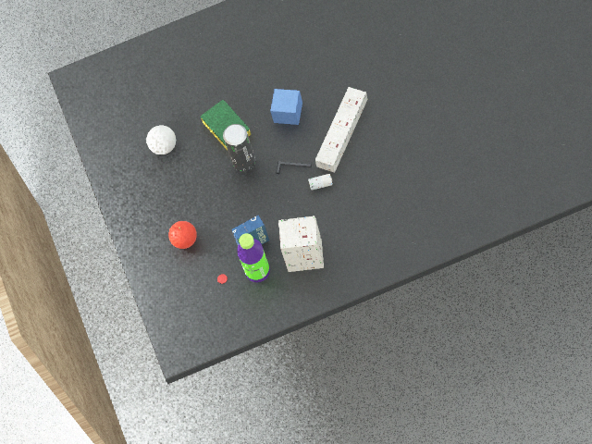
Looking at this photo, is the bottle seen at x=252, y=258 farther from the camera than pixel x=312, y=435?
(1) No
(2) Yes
(1)

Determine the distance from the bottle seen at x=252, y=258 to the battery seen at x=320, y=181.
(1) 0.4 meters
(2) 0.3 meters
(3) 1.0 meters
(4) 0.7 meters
(2)

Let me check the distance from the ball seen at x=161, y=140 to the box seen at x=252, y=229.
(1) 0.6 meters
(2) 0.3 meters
(2)

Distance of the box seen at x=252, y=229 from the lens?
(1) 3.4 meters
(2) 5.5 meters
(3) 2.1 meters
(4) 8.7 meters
(1)

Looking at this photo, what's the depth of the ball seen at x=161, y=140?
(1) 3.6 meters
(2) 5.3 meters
(1)

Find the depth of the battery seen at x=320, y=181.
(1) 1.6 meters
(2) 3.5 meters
(2)

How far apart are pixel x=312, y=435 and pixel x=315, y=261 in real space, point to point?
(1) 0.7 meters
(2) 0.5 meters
(1)

